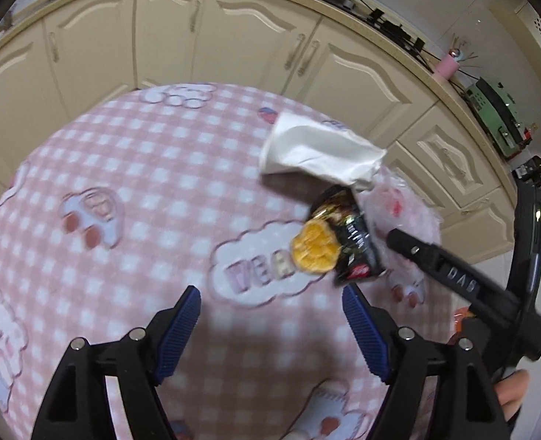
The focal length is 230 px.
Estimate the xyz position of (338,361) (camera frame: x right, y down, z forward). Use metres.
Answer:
(0.055, 0.113, 0.151)

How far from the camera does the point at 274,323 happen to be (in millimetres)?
150

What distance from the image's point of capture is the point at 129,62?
770 millimetres

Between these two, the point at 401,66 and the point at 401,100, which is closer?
the point at 401,66

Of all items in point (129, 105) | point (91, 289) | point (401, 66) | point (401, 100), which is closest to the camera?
point (91, 289)

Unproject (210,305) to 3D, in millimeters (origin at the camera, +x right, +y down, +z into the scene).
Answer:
(-41, 57, 142)

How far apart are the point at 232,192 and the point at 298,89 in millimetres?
660

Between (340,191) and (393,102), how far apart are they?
1.890 feet

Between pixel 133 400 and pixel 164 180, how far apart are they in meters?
0.156

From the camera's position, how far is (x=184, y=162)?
0.175 meters

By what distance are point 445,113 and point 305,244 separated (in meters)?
0.668

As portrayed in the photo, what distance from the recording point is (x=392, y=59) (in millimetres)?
443

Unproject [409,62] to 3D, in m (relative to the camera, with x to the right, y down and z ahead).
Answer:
(0.375, -0.431, 0.416)

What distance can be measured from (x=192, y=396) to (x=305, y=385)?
0.084 meters

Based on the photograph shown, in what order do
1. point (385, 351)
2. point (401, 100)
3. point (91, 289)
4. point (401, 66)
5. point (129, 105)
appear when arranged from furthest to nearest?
point (401, 100)
point (401, 66)
point (129, 105)
point (91, 289)
point (385, 351)

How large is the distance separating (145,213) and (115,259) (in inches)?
1.60

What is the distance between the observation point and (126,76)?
32.33 inches

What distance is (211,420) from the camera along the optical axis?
0.351 ft

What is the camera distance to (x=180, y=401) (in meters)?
0.107

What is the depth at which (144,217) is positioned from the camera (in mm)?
149

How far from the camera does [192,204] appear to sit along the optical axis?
0.540 feet

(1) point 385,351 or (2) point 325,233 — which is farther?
(2) point 325,233

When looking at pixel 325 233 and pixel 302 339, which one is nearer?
pixel 302 339
